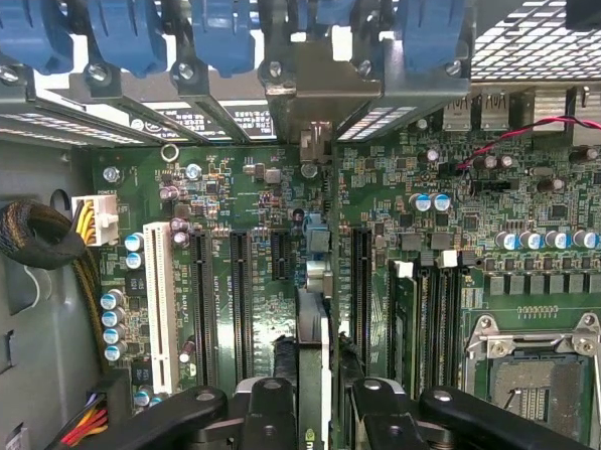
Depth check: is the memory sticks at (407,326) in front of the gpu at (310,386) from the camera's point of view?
no
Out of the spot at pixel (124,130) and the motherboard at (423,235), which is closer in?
spot at pixel (124,130)
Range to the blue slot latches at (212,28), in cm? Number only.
7.6
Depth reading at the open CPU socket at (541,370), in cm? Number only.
21.3
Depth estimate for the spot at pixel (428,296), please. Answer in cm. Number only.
20.7
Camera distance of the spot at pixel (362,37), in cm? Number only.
9.0
